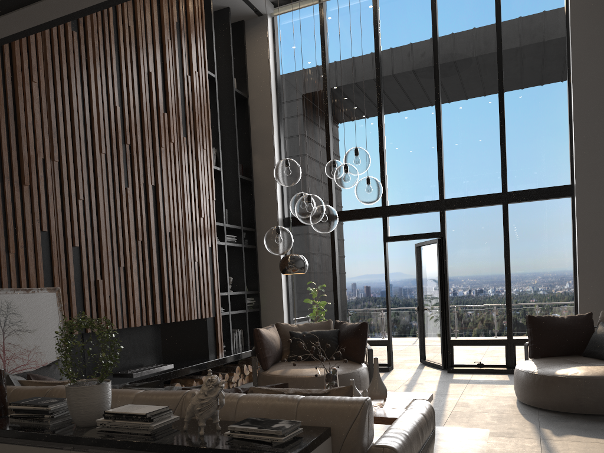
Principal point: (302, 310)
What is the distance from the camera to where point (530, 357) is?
5873 mm

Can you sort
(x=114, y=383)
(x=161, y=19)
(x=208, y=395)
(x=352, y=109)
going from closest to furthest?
(x=208, y=395), (x=114, y=383), (x=161, y=19), (x=352, y=109)

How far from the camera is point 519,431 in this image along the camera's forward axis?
4441 millimetres

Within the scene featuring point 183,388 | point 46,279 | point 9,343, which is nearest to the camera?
point 183,388

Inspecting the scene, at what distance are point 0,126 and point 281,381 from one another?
3.55 metres

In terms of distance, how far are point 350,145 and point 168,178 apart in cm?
319

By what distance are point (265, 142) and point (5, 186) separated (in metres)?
4.85

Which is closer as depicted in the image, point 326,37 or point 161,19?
point 161,19

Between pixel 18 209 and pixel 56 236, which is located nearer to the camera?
pixel 18 209

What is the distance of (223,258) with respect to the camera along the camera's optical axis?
771 centimetres

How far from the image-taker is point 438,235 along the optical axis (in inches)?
298

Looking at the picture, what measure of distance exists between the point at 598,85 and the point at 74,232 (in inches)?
254

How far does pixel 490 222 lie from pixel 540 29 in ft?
8.60

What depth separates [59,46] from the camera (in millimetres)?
4850

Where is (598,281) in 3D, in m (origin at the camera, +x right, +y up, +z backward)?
(3.82, 0.37, -6.63)

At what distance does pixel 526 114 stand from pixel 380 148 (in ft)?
6.73

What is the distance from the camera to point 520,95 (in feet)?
23.3

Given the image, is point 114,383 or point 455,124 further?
point 455,124

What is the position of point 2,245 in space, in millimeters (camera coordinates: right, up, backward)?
(-2462, 534, -4247)

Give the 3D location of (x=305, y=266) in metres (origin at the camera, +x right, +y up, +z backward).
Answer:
(0.04, 0.47, -5.60)

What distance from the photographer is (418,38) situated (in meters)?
7.61

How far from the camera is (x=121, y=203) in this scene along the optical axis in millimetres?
5526

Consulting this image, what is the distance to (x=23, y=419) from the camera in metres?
2.67
